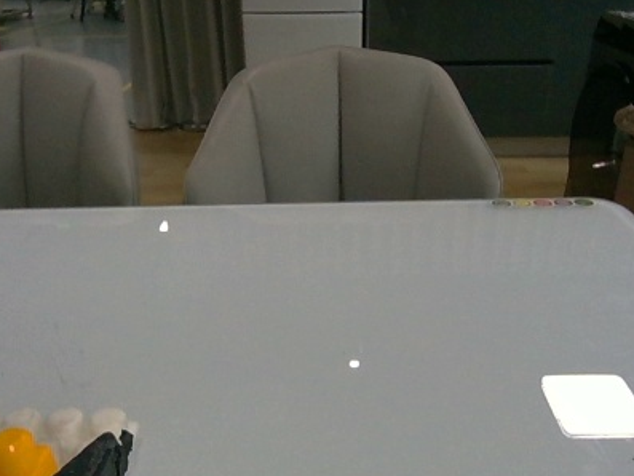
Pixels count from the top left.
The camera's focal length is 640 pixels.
(1) distance camera the point at column 277, row 289
Answer in millimeters.
Solution: About 668 millimeters from the camera.
(2) distance camera the point at column 561, row 347
Answer in millimeters.
Solution: About 568 millimeters from the camera.
(3) distance camera the point at column 106, row 380
Answer in millimeters.
Solution: About 526 millimeters from the camera.
(4) distance camera the point at column 550, row 350
Answer in millimeters.
Solution: About 563 millimeters from the camera.
(5) distance camera the point at column 71, row 136
Answer in millimeters.
Solution: About 999 millimeters from the camera.
(6) distance camera the point at column 87, row 149
Answer in millimeters.
Solution: About 979 millimeters from the camera.
(7) Using depth, how far is the point at column 550, row 350 from the point at column 561, row 347 (millimeters)?
Solution: The distance is about 13 millimeters.
